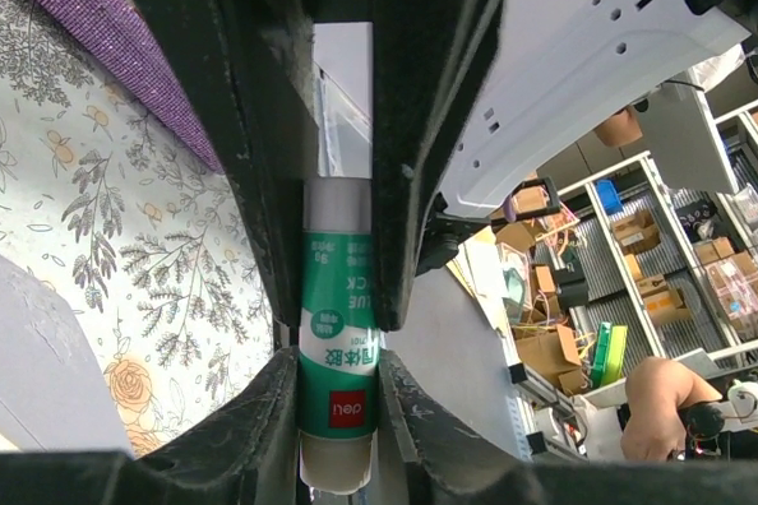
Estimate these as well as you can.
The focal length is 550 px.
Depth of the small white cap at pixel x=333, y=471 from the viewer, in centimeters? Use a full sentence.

The small white cap at pixel x=333, y=471 has a depth from the camera of 12.9 centimeters.

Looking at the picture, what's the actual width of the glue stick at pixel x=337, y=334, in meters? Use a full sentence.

The real width of the glue stick at pixel x=337, y=334 is roughly 0.018 meters.

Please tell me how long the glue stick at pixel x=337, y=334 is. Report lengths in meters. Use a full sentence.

The physical length of the glue stick at pixel x=337, y=334 comes to roughly 0.073 meters.

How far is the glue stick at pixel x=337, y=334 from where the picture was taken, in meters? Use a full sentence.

Seen from the camera, the glue stick at pixel x=337, y=334 lies at a depth of 0.124 meters.

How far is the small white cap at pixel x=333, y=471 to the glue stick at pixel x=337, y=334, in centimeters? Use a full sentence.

Measured in 3D, the distance from the small white cap at pixel x=333, y=471 to the glue stick at pixel x=337, y=334 is 3.3 centimeters.

